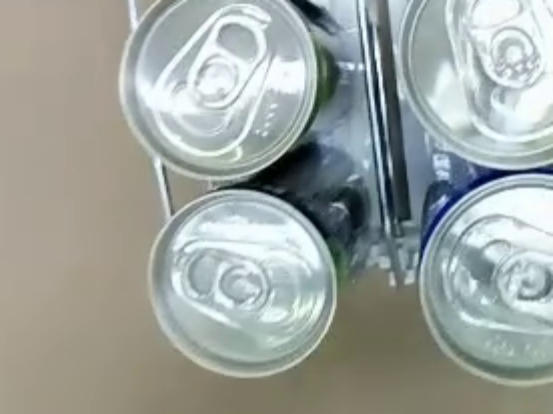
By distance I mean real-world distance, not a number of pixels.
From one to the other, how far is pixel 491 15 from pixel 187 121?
0.266 ft

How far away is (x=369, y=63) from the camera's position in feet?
0.959

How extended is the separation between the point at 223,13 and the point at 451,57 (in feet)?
0.202

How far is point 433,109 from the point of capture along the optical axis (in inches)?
6.23

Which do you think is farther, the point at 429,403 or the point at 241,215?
the point at 429,403

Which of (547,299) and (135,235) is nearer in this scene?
(547,299)

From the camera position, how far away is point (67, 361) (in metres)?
0.358

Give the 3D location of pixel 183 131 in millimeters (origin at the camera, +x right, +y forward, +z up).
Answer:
(-25, 188, 20)

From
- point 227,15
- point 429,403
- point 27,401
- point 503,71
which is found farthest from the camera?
point 27,401

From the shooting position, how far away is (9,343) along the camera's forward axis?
36.3 centimetres

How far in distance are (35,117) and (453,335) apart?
24.5cm

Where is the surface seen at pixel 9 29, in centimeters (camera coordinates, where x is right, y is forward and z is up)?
(-13.1, 33.2, 8.8)

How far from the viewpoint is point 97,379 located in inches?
14.01

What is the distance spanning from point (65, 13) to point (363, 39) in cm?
14.0

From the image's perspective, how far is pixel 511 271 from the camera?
6.38 inches

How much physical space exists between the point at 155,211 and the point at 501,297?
0.664 ft

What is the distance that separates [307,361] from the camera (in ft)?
1.082

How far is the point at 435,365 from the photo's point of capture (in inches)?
12.53

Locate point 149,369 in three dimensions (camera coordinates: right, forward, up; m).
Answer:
(-0.064, 0.348, -0.078)

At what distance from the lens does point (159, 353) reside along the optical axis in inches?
13.61

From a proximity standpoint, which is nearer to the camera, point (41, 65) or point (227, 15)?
point (227, 15)

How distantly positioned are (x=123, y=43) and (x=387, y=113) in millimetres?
125

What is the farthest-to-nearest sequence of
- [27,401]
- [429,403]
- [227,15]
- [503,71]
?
[27,401] > [429,403] > [227,15] > [503,71]
